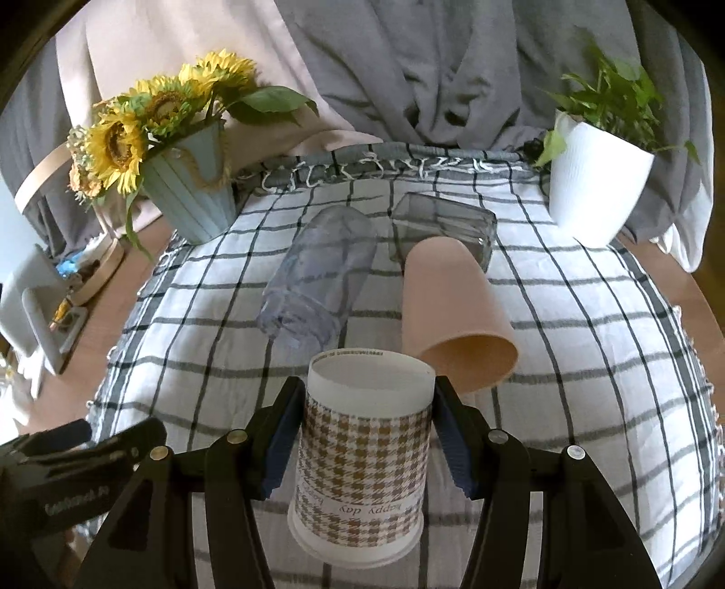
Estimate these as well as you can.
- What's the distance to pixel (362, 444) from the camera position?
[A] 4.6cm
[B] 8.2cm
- B
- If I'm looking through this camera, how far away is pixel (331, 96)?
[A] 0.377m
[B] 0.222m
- A
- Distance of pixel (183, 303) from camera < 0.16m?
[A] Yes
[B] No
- B
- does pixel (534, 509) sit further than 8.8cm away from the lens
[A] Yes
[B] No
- A
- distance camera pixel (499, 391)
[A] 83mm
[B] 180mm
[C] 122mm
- B
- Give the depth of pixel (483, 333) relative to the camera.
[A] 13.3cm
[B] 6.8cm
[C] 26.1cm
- A
